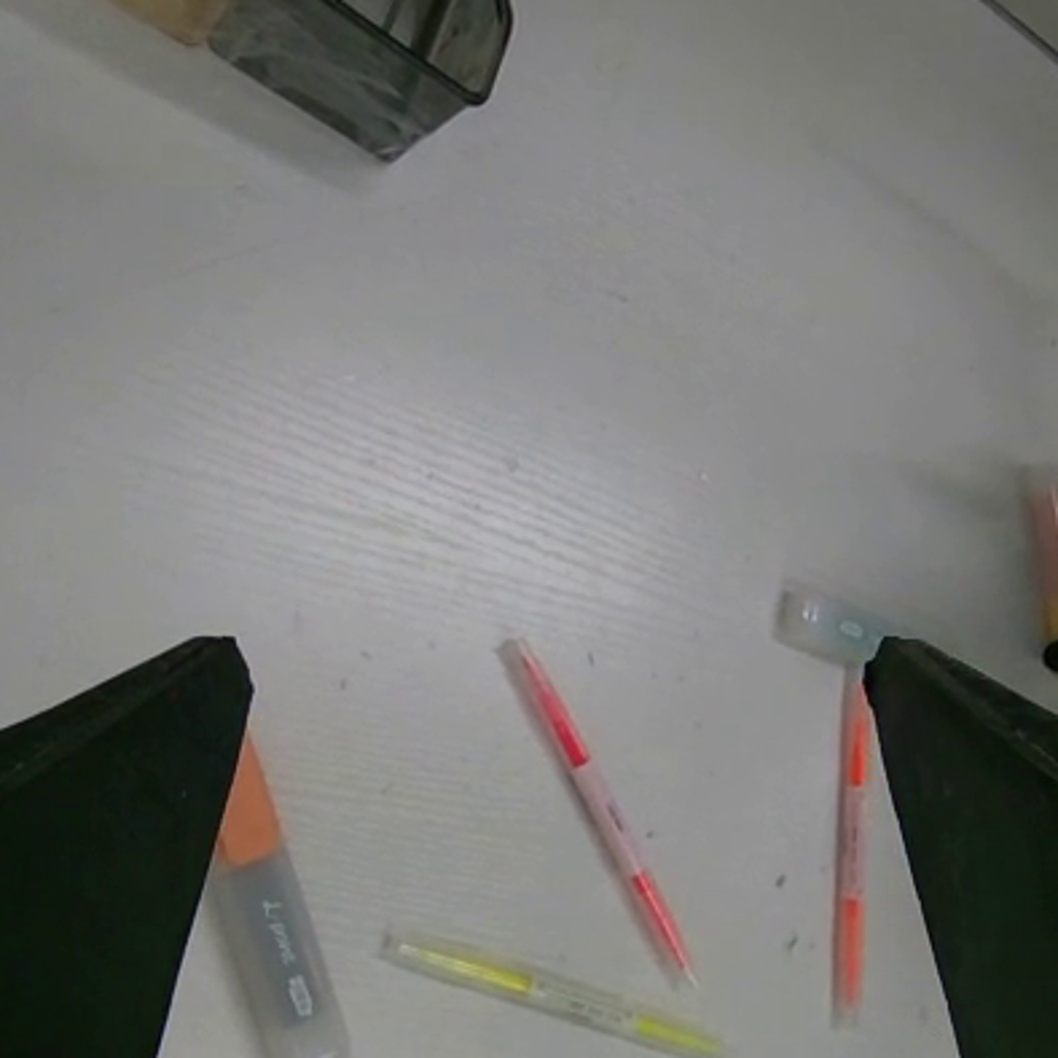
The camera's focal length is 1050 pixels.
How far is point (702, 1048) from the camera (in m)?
0.41
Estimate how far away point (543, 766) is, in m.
0.39
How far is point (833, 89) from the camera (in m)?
0.52
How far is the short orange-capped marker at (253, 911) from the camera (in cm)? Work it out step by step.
Actual span ≈ 2.6 cm
Endpoints: (218, 923), (302, 896)
Span in the image = sqrt((302 - 218)^2 + (923 - 896)^2) = 88 px
Distance = focal length * actual span / span in the image = 1050 * 2.6 / 88 = 31.0 cm
